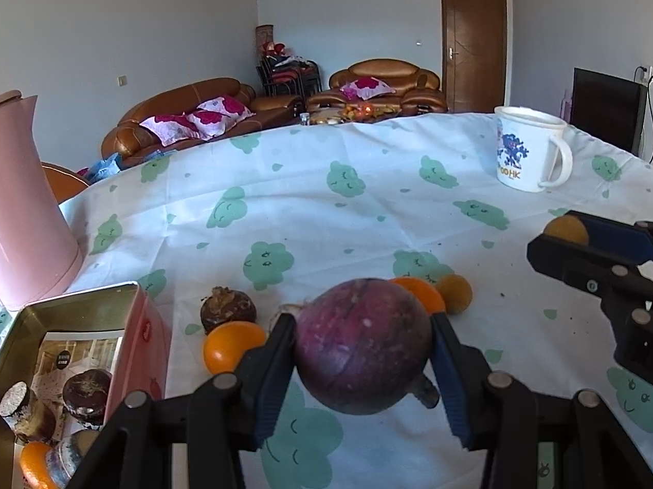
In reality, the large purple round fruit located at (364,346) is 0.05 m wide.
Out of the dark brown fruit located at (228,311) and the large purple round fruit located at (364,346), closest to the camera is the large purple round fruit.
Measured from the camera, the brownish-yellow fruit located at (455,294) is 0.20 m away.
